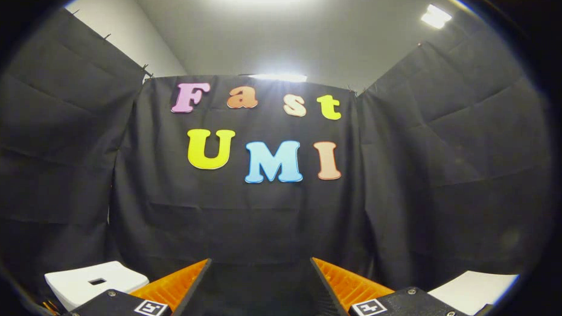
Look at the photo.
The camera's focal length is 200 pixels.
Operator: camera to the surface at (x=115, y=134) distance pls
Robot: 39.8 in.
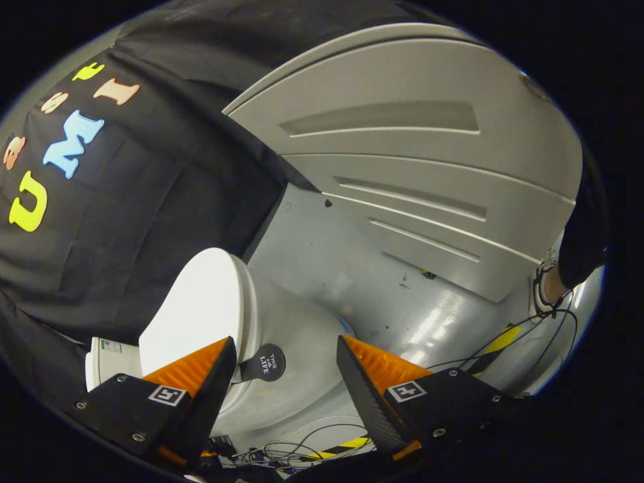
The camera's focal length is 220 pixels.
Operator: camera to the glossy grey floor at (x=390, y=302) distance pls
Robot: 20.9 in.
